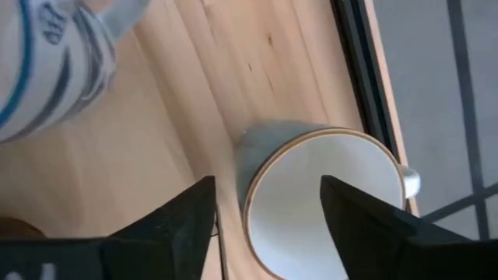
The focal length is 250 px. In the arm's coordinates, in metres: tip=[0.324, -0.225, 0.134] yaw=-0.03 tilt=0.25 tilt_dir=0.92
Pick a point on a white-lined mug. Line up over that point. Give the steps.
White-lined mug: pixel (291, 152)
Going straight down, the gripper lands at: (257, 165)
Gap right in the image ≈ 0.019 m
Gap up in the image ≈ 0.008 m
Image right, in the arm's axes = (cos(yaw), sin(yaw)) = (cos(-0.03), sin(-0.03)) = (1.000, -0.030)
Image up, in the arm's axes = (-sin(yaw), cos(yaw)) = (0.030, 1.000)
Move = gap right * image right + gap up * image up = 0.019 * (1.000, -0.030) + 0.008 * (0.030, 1.000) = (0.019, 0.007) m
Goal = tip + move = (0.324, -0.225) + (0.019, 0.007) = (0.343, -0.218) m
Distance to move = sqrt(0.019^2 + 0.007^2) = 0.02025 m
Lined up before the move (within 0.02 m)? 0.02025 >= 0.02, so no
